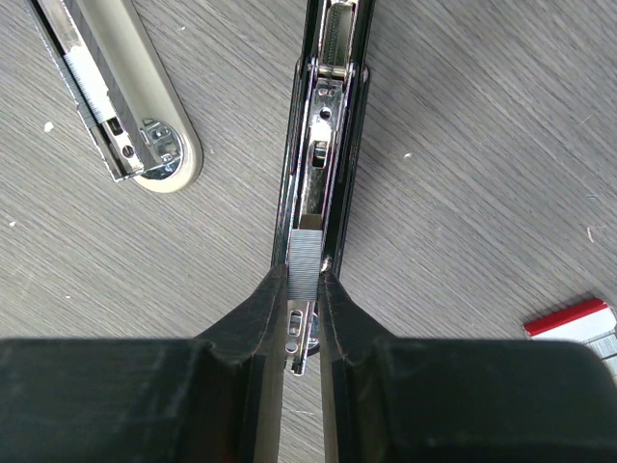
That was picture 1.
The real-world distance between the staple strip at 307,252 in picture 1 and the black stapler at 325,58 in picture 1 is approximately 73mm.
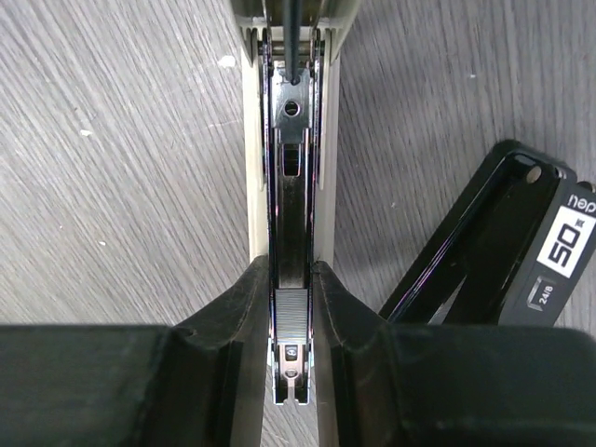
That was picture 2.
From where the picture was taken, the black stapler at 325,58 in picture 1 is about 139mm away.
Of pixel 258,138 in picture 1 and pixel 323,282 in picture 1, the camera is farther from pixel 258,138 in picture 1.
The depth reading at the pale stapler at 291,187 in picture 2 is 115mm.
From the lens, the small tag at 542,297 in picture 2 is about 112mm away.
